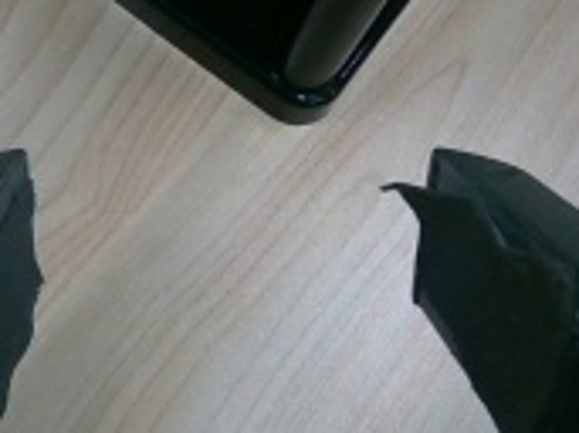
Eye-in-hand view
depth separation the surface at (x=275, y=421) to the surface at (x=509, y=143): 4.1 cm.
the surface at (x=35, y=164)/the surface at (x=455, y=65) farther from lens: The surface at (x=455, y=65).
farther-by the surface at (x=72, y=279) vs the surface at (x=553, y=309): 10.4 cm.
